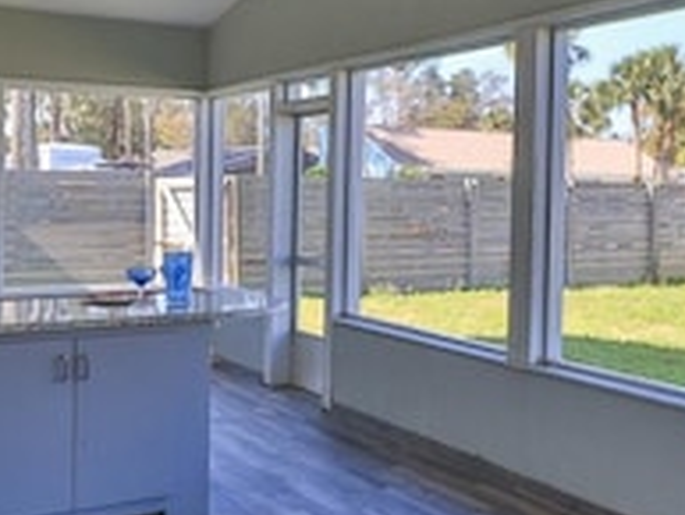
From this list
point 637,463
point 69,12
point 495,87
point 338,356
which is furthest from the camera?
point 69,12

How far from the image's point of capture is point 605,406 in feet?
13.4

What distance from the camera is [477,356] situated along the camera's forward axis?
486cm

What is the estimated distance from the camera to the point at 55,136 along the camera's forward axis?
7.73m

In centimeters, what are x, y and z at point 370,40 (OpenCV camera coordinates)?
(18, -120, 564)

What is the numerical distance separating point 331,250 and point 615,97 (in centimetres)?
238

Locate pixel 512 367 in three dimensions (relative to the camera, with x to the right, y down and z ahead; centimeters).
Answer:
(79, 49, 460)

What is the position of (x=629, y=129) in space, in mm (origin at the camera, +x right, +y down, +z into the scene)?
(1206, -532, 4113)

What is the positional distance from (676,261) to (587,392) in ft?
2.19

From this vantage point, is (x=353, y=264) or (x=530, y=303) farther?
(x=353, y=264)

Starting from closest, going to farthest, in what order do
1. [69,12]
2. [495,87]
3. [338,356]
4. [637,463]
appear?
[637,463], [495,87], [338,356], [69,12]

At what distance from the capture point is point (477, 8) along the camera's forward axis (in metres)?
4.71

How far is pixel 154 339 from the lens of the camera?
4.21 m

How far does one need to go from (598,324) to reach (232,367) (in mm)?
3941

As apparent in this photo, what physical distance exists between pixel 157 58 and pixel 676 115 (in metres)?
4.88

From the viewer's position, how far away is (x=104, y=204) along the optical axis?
309 inches

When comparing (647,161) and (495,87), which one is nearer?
(647,161)

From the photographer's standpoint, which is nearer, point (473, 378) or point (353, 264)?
point (473, 378)

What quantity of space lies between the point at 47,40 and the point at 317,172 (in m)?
2.33

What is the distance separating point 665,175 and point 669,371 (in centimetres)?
78

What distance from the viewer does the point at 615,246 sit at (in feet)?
13.9

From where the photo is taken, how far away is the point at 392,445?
214 inches

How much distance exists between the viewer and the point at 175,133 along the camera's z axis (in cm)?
806
